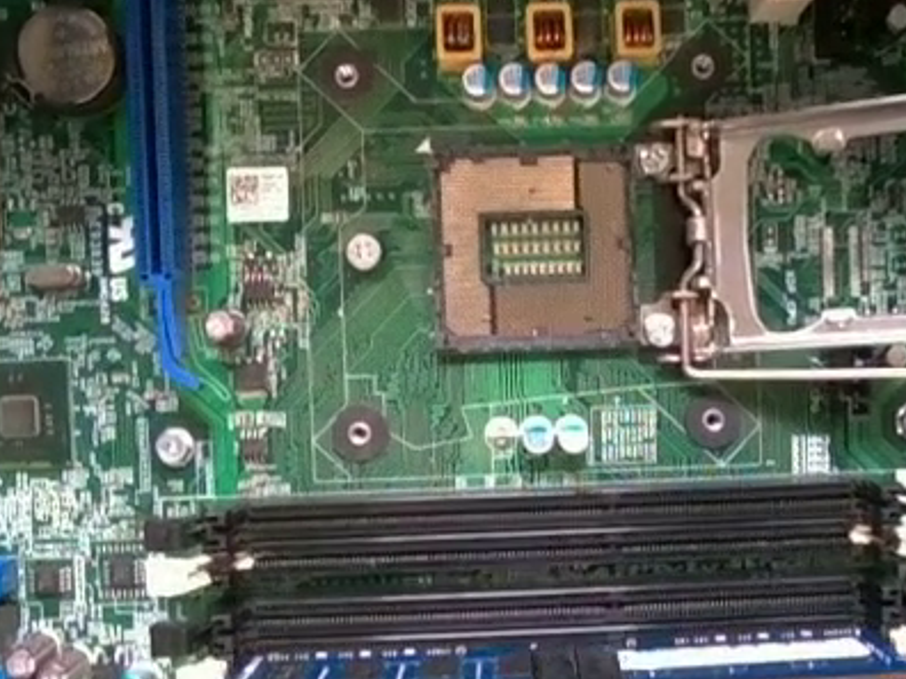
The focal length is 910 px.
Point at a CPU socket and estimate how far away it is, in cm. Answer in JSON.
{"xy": [515, 250], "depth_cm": 19.0}
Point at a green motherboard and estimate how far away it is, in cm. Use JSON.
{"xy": [353, 389], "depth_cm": 19.0}
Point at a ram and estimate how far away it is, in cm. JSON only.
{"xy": [376, 673], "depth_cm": 17.8}
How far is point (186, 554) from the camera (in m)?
0.173
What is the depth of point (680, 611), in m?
0.187
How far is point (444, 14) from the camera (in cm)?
18.3
